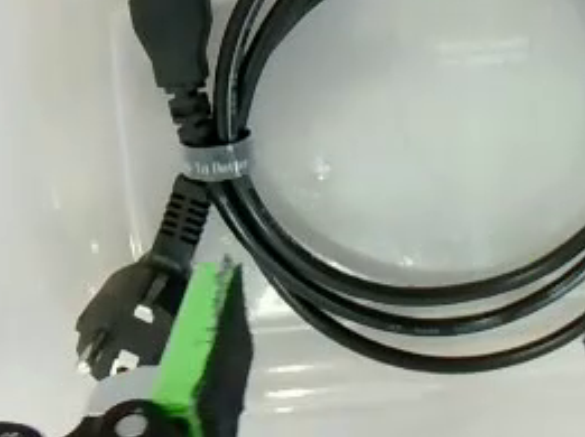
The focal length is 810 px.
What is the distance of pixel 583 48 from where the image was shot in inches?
10.10

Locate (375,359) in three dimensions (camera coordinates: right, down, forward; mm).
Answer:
(28, 49, 280)

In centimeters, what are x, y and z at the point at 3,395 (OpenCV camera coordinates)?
(-8.5, 5.2, 22.4)

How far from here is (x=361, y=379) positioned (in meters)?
0.294

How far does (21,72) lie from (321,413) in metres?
0.156

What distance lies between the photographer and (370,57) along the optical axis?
255 millimetres

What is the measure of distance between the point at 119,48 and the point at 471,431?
0.177 meters

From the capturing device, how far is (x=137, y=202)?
0.882 ft

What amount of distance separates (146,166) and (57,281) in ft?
0.166

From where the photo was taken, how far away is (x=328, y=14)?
248 mm

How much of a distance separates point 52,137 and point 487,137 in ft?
0.475

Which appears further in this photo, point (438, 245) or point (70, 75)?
point (438, 245)

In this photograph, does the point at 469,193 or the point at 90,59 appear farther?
the point at 469,193

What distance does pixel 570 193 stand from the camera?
0.275 m

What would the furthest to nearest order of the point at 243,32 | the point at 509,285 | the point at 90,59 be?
the point at 509,285 → the point at 90,59 → the point at 243,32

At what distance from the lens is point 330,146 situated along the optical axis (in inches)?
10.44

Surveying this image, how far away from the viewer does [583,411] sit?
27.9 cm

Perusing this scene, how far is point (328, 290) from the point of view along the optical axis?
26.8 centimetres

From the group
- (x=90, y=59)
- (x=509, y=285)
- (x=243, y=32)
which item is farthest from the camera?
(x=509, y=285)

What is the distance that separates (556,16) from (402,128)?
0.209 feet

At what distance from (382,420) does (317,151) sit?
99 millimetres

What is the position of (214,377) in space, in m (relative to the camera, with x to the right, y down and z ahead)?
(-0.013, 0.026, 0.131)

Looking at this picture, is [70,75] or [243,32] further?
[70,75]
